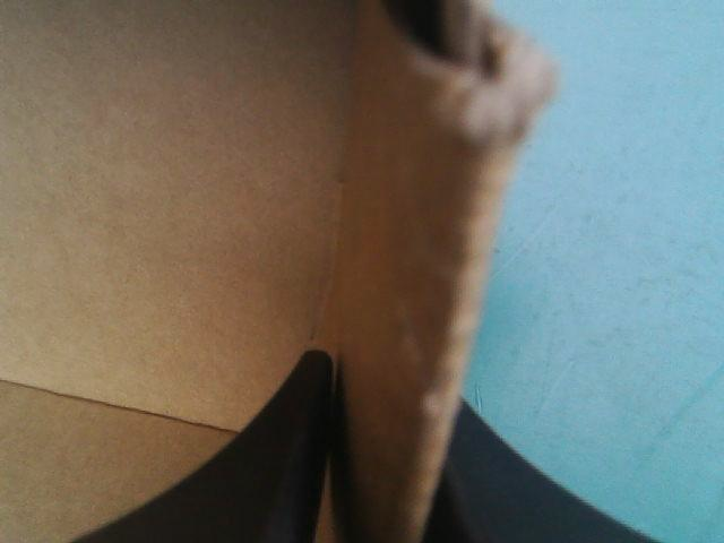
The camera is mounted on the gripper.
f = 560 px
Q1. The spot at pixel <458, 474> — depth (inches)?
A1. 3.0 inches

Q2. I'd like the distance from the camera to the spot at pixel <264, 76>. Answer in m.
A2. 0.205 metres

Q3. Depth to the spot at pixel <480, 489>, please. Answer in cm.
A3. 7.1 centimetres

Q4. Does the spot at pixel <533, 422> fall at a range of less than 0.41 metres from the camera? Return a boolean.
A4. true

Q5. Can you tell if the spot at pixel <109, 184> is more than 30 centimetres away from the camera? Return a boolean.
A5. false

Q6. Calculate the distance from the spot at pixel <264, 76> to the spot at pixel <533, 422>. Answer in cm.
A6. 16.0 centimetres

